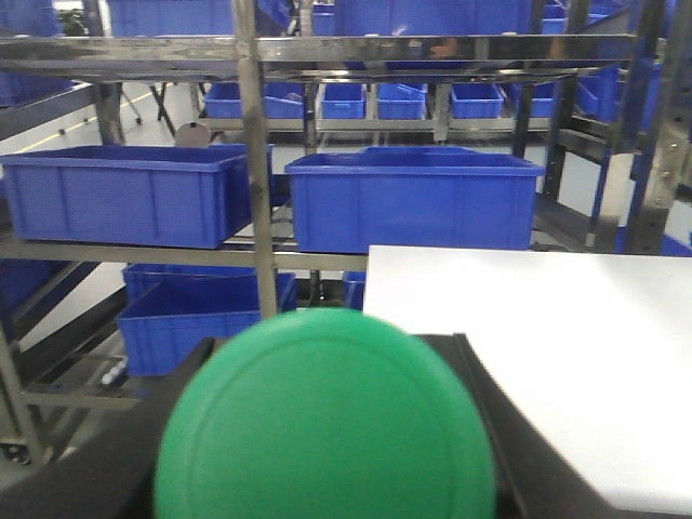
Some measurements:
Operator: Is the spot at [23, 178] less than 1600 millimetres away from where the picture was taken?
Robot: Yes.
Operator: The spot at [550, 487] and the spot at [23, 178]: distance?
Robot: 1199 millimetres.
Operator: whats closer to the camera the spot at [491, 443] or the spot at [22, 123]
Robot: The spot at [491, 443].
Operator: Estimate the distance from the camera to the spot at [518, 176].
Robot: 948 millimetres.
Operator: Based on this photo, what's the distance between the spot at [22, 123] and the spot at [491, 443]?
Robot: 1523 millimetres.
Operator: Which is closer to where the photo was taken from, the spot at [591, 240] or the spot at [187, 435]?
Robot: The spot at [187, 435].
